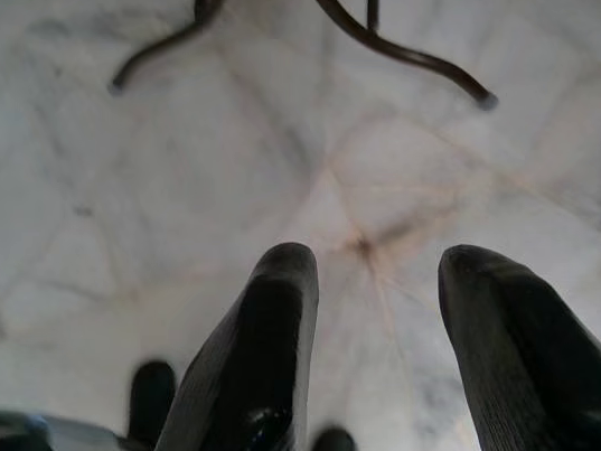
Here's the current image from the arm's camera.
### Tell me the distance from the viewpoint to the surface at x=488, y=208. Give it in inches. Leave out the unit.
26.6

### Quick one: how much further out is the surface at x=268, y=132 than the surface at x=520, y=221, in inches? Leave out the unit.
4.0

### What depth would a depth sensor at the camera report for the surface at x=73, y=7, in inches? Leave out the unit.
34.8

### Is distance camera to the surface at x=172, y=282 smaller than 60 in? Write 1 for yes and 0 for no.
1

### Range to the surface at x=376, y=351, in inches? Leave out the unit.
25.1

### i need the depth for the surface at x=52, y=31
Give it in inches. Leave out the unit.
34.6

